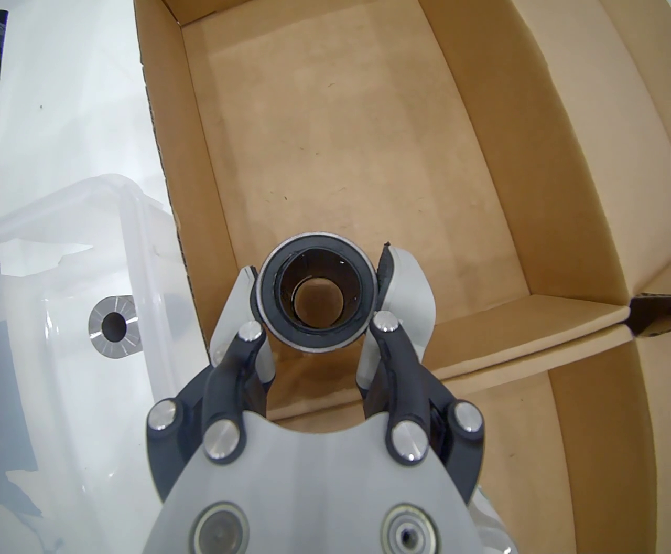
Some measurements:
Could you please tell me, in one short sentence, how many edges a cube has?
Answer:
A cube has twelve edges.
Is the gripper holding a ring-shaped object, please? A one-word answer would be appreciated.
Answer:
Yes
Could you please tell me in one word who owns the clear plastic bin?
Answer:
Unknown
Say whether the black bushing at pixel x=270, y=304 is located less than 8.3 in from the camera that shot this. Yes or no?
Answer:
yes
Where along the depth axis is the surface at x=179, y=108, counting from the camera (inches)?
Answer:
6.6 in
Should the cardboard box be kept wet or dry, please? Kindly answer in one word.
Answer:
Dry
